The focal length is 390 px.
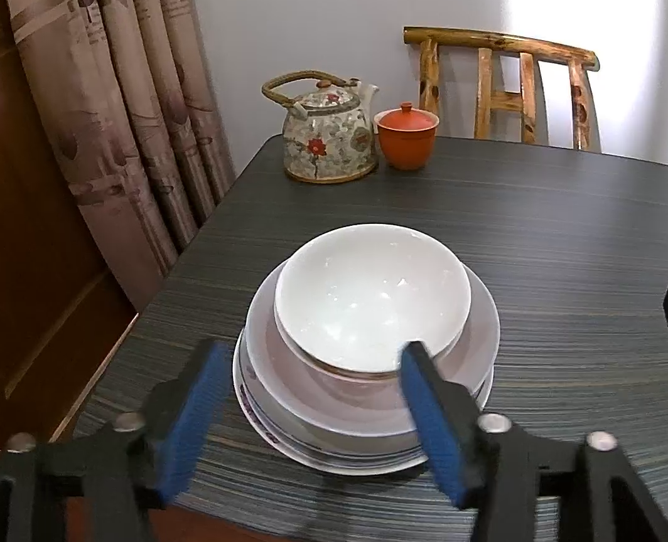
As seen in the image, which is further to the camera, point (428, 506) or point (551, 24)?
point (551, 24)

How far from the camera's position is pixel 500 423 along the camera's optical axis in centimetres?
7.7

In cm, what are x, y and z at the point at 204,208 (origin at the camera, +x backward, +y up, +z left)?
(-94.5, 15.9, 33.4)

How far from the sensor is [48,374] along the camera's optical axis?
715 millimetres

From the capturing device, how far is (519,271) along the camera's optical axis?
357 millimetres

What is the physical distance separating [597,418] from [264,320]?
0.852ft

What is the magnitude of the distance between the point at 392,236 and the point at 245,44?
757mm

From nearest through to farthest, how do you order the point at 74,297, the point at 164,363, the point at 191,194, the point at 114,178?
the point at 164,363
the point at 114,178
the point at 74,297
the point at 191,194

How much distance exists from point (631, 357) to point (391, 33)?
718 mm

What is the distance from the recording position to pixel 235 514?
20.7 cm

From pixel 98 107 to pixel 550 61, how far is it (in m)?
0.906

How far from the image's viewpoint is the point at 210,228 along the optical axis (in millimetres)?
449

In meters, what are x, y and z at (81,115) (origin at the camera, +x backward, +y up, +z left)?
(-0.582, 0.296, 0.488)

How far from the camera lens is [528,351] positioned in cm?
28.6

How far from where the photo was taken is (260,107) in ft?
2.855

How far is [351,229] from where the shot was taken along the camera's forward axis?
0.840ft

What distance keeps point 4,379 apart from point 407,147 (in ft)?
3.016

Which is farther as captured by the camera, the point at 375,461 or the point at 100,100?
the point at 100,100

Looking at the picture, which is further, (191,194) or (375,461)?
(191,194)

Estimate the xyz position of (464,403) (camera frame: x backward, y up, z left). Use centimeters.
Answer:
(-8.7, -3.3, -3.2)

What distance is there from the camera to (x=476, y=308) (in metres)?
0.227

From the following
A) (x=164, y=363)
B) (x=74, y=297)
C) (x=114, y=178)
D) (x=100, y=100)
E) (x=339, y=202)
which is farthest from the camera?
(x=74, y=297)

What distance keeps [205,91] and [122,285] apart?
54.1cm
